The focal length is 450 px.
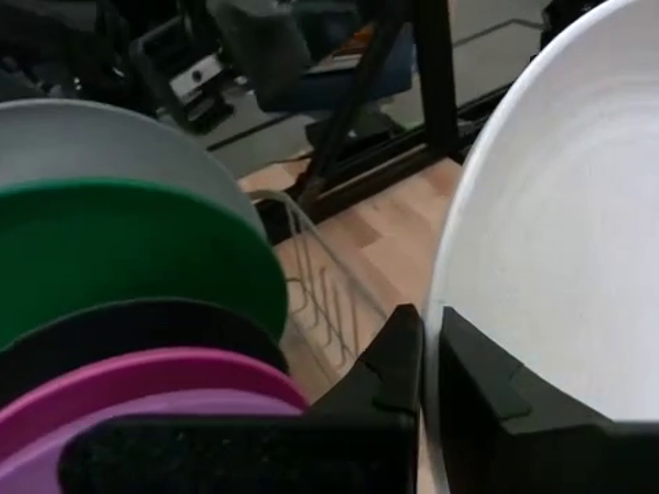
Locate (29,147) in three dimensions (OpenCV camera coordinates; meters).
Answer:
(-0.153, -0.051, 0.240)

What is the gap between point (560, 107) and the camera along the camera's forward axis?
117 mm

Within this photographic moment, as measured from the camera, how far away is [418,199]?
1.813 feet

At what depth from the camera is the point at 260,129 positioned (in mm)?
2127

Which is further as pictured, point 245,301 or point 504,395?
point 245,301

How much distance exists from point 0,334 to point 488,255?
250 millimetres

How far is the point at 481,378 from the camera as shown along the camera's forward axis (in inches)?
2.61

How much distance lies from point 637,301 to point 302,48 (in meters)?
0.20

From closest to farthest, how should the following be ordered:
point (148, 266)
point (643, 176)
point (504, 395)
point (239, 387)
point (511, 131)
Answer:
1. point (504, 395)
2. point (511, 131)
3. point (643, 176)
4. point (239, 387)
5. point (148, 266)

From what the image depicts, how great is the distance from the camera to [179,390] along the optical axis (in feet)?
0.68

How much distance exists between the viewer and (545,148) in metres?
0.12

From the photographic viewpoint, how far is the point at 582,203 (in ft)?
0.42

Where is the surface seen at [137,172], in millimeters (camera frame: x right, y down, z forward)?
(-103, -40, 250)

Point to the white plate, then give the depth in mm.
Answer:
(640, 235), 133 mm

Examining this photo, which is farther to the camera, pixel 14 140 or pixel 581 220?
pixel 14 140

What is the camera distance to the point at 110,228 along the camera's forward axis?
0.803ft

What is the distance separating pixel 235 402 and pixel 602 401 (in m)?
0.15
